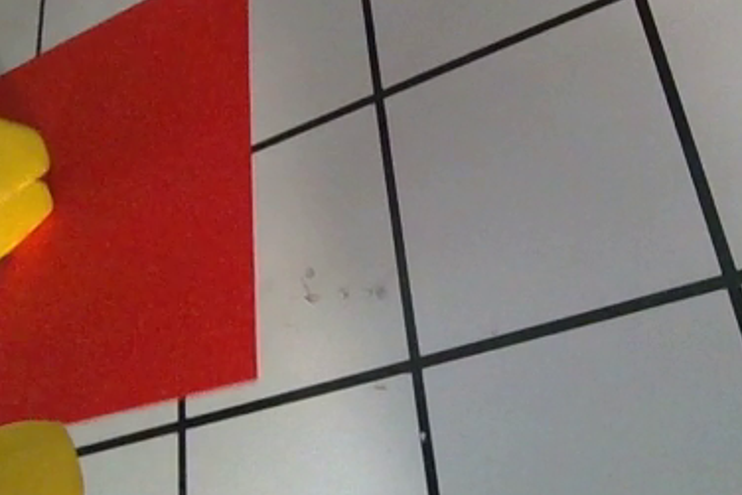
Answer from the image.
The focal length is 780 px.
[request] Left/right offset of the paper at (133, 223) with respect to the end effector?
[reply] 5.2 inches to the left
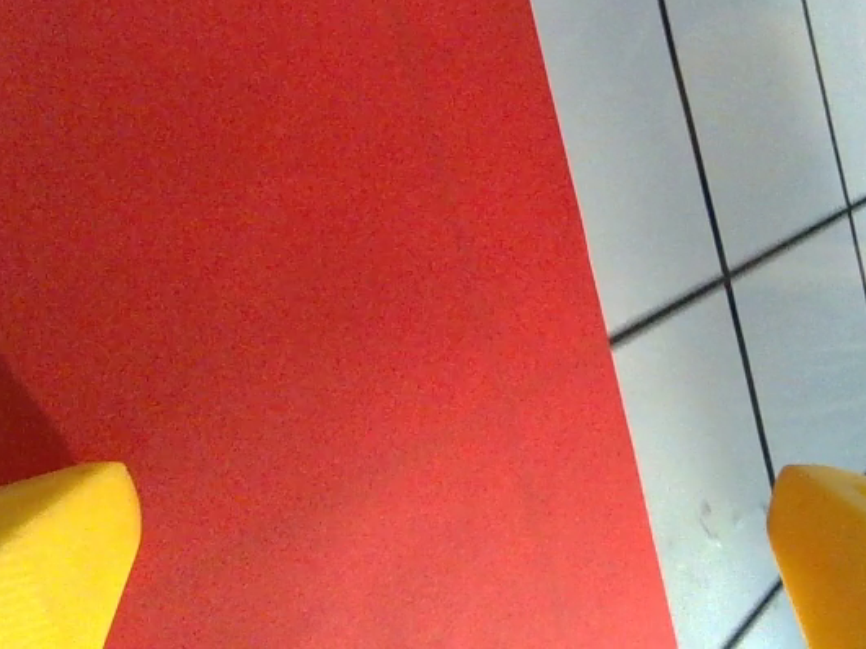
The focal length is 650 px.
[request] Left/right offset of the red paper at (250, 260) with respect to the end effector?
[reply] 1.4 inches to the left
